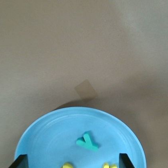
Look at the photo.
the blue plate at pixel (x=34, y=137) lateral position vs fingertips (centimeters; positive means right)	-6.5
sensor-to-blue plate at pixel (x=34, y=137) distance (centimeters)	23.8
